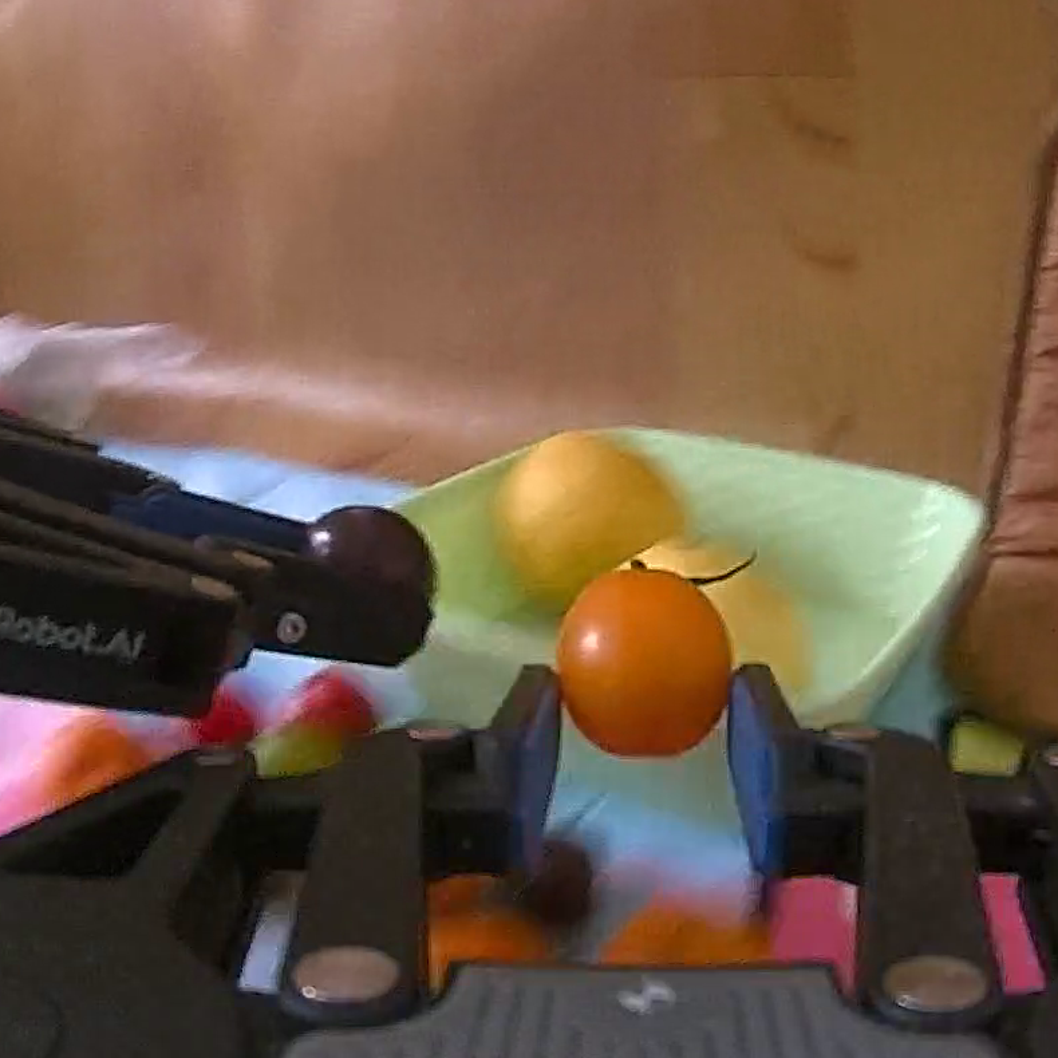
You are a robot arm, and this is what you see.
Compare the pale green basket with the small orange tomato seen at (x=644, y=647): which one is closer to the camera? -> Depth-wise, of the pale green basket and the small orange tomato seen at (x=644, y=647), the nearer is the small orange tomato.
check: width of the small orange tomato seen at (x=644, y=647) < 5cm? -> yes
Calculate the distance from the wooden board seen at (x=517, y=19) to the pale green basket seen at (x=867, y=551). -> The 3D distance between the wooden board seen at (x=517, y=19) and the pale green basket seen at (x=867, y=551) comes to 28cm.
